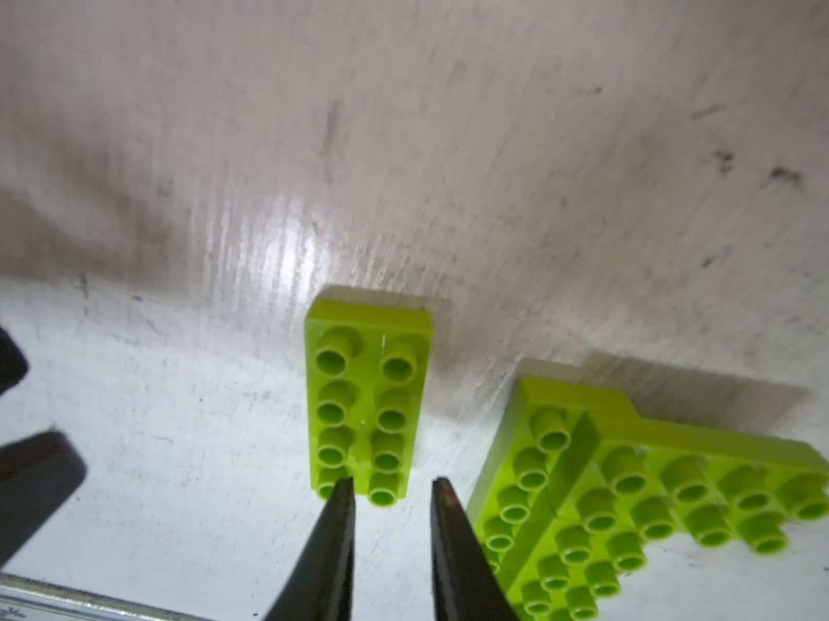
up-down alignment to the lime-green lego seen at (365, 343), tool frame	up: 1.6 inches
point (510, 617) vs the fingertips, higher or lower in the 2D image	lower
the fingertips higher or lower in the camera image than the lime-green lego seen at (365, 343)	lower
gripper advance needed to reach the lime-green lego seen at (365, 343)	1 centimeter
